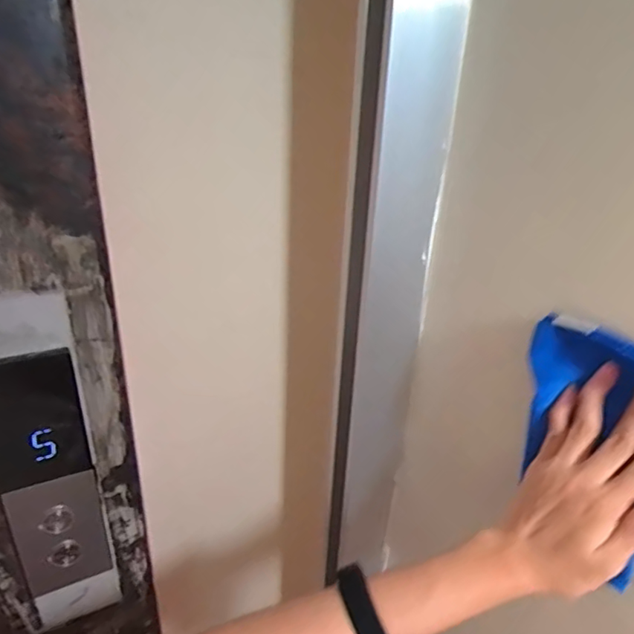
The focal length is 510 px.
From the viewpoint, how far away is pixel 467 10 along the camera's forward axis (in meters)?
0.426

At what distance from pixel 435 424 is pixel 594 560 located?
10.05 inches

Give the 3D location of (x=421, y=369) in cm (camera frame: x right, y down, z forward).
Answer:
(11.6, 5.8, 56.7)

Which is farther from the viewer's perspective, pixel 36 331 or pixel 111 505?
pixel 111 505

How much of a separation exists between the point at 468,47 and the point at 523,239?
0.186m

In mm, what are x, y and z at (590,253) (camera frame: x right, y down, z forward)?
(281, -65, 528)

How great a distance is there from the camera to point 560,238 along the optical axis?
20.54 inches

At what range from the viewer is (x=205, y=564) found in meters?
0.745

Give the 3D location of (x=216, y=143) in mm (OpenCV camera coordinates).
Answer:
(-103, -177, 537)

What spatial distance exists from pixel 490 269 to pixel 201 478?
1.568 ft

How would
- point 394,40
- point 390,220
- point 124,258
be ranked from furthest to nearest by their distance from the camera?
point 124,258 → point 390,220 → point 394,40

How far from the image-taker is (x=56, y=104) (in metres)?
0.420

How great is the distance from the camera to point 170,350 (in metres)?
0.608

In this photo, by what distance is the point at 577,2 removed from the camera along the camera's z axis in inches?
17.64

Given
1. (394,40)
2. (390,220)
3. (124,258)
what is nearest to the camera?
(394,40)

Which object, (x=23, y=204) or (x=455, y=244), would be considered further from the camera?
(x=455, y=244)

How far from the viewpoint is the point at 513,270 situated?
0.531 metres

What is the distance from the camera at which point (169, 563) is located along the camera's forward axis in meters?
0.717

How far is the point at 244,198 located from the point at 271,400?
0.953ft

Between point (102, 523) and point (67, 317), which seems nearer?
point (67, 317)

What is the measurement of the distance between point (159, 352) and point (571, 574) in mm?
462

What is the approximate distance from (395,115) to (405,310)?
0.186m

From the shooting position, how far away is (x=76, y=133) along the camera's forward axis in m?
0.423
